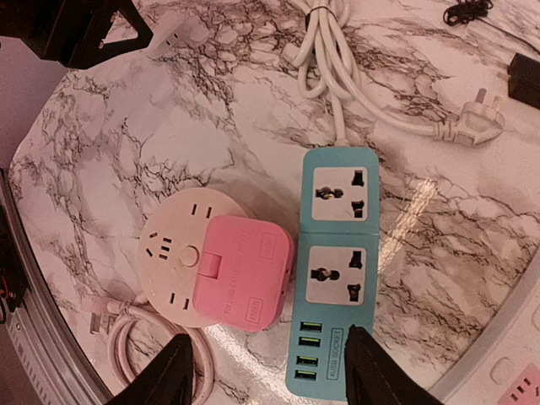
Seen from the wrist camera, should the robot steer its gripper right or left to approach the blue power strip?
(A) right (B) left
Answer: (A)
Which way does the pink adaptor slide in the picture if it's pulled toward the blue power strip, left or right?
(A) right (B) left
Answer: (A)
